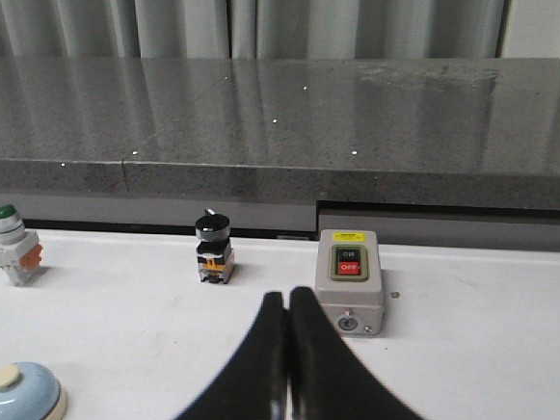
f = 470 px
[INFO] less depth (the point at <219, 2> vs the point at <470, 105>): point at <470, 105>
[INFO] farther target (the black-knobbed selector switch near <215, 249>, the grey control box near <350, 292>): black-knobbed selector switch
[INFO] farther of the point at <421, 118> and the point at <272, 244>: point at <421, 118>
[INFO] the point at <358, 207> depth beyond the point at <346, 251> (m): 0.10
